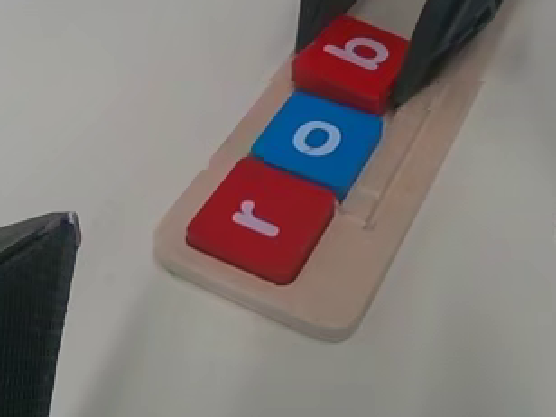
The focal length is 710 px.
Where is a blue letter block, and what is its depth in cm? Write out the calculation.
Pixel: (318, 139)
Opposite edges: (274, 116), (365, 160)
Size in the image = √((365 − 274)² + (160 − 116)²) = 101 px
Physical size ≈ 3.2 cm
Distance = focal length × physical size / size in the image = 710 × 3.2 / 101 = 22.5 cm
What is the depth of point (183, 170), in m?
0.223
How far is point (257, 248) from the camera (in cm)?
19.3
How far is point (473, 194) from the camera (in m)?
0.211
